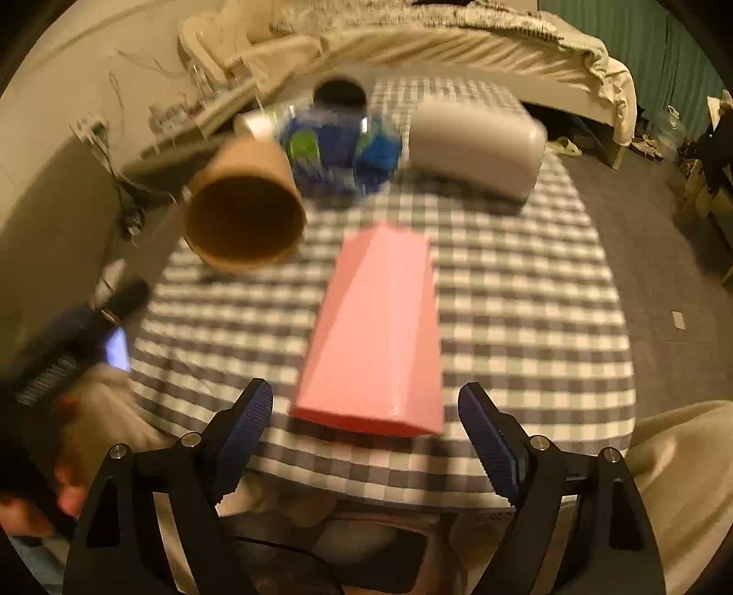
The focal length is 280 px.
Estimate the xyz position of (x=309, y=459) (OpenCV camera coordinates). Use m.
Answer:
(-0.030, 0.081, 0.133)

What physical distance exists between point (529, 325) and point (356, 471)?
12.7 cm

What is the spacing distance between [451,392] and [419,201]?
0.484ft

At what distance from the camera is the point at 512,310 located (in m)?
0.15

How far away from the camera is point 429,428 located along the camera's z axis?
0.323ft

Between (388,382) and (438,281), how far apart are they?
98 mm

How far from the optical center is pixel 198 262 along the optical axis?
0.725 feet

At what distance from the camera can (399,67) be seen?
0.82 meters

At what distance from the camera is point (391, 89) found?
0.35m

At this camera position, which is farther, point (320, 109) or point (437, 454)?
point (320, 109)

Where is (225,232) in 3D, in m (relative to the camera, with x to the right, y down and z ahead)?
(-0.113, -0.061, 0.201)

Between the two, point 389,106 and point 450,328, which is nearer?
point 450,328

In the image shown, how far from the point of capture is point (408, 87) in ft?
1.13

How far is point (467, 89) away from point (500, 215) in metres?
0.31

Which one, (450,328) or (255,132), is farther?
(255,132)

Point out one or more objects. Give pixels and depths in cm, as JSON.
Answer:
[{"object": "pink faceted cup", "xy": [377, 339], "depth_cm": 10.2}]

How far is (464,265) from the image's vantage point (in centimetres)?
17.6

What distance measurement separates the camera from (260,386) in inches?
3.97
